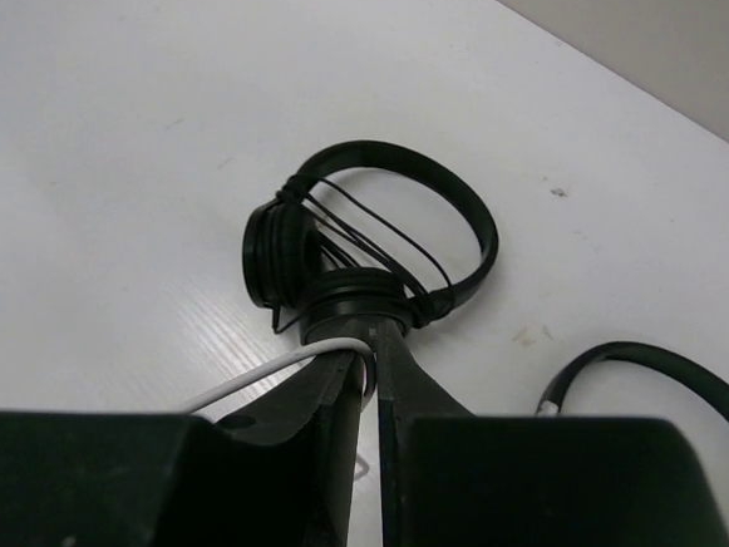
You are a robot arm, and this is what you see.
The camera's distance to point column 190, row 374 comes out to 32.4 cm.
In terms of distance to the camera, between point column 197, row 377 and point column 474, row 88 the larger belongs to point column 474, row 88.
Measured from the camera, point column 492, row 230 is 33.4 cm away.
From the lens, point column 607, row 89 is about 42.5 cm away.
Point column 523, row 186 sits 38.1 cm from the camera.
In this image, the depth of point column 108, row 265 is roughly 36.1 cm.
